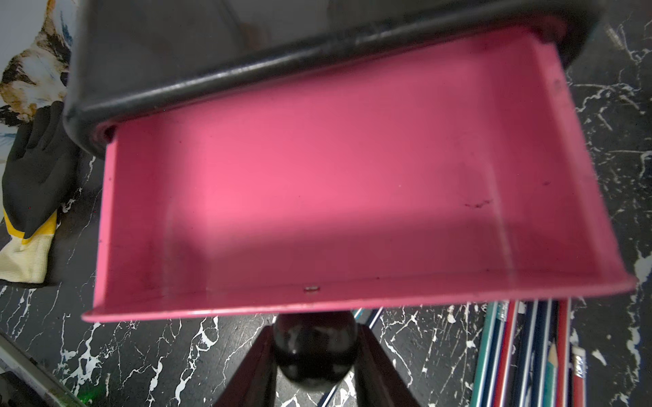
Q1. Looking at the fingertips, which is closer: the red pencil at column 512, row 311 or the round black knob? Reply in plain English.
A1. The round black knob is the nearer one.

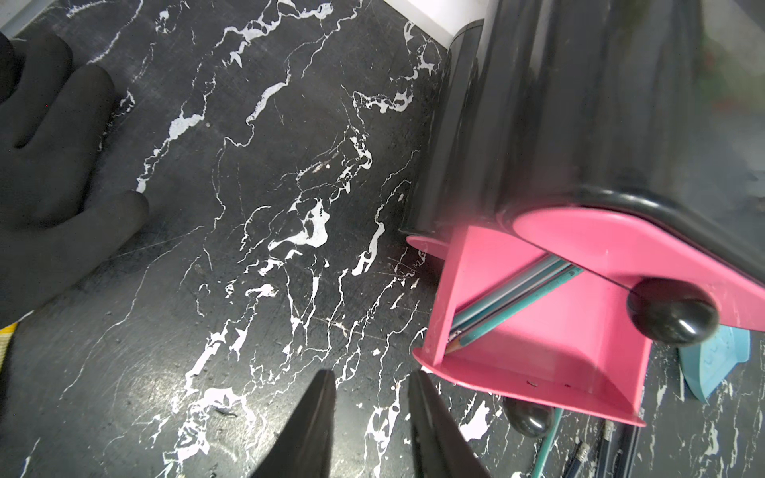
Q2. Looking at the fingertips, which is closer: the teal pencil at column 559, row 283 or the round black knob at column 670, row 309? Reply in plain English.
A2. The round black knob is the nearer one.

